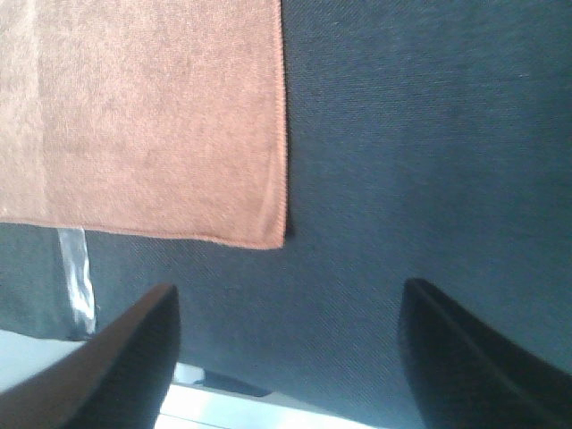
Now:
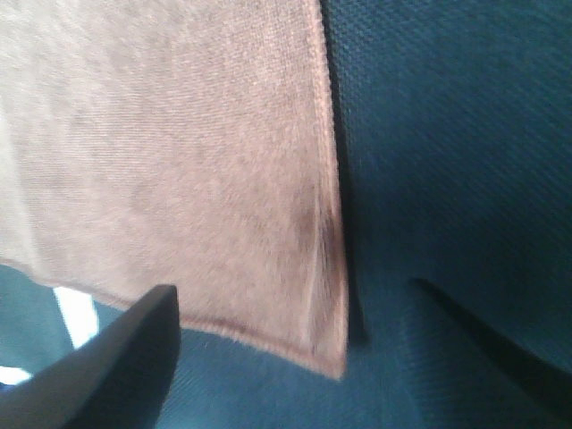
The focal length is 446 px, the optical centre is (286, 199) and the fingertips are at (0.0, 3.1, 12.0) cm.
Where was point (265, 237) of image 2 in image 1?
[238, 179]
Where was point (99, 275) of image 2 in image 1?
[107, 215]
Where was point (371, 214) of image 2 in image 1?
[302, 160]
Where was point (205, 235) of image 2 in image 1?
[197, 181]
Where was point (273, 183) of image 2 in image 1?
[247, 146]
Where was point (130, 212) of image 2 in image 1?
[142, 167]
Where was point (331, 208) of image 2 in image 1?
[280, 158]
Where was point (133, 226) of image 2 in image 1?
[143, 177]
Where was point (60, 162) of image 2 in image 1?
[87, 134]
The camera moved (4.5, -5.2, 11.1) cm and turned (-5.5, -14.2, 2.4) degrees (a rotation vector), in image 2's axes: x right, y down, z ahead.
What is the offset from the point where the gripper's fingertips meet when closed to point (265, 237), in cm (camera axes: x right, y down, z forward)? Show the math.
In image 1: (238, 179)
Lens distortion: small
Without the rotation = (238, 179) rotated by (5.5, 14.2, -2.4) degrees = (348, 135)
Shift in y = 135 − 237 = -102 px
Pixels from centre = 135 − 199 = -64 px
Depth = (focal length × move down − pixels from centre × move ahead) ÷ shift = (446 × (-5.2) − (-64) × 11.1) ÷ (-102) = (-2319.2 − (-710.4)) ÷ (-102) = -1608.8 ÷ (-102) = 15.8 cm
Right of the camera = (x − centre x) × depth ÷ focal length = (265 − 286) × 15.8 ÷ 446 = -0.7 cm
Down from the camera = (y − centre y) × depth ÷ focal length = (237 − 199) × 15.8 ÷ 446 = 1.3 cm
Offset = (right, down, depth) − fingertips = (-0.7, 1.3, 15.8) − (0.0, 3.1, 12.0) = (-0.7, -1.8, 3.8) cm
Between the fingers? no
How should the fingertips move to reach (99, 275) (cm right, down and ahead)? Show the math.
In image 1: (107, 215)
Lens distortion: small
Without the rotation = (107, 215) rotated by (5.5, 14.2, -2.4) degrees = (226, 177)
Shift in x = 226 − 99 = 127 px
Pixels from centre = 226 − 286 = -60 px
Depth = (focal length × move right − pixels from centre × move ahead) ÷ shift = (446 × 4.5 − (-60) × 11.1) ÷ 127 = (2007 − (-666)) ÷ 127 = 2673 ÷ 127 = 21.0 cm
Right of the camera = (x − centre x) × depth ÷ focal length = (99 − 286) × 21.0 ÷ 446 = -8.8 cm
Down from the camera = (y − centre y) × depth ÷ focal length = (275 − 199) × 21.0 ÷ 446 = 3.6 cm
Offset = (right, down, depth) − fingertips = (-8.8, 3.6, 21.0) − (0.0, 3.1, 12.0) = (-8.8, 0.5, 9.0) cm
Between the fingers? no
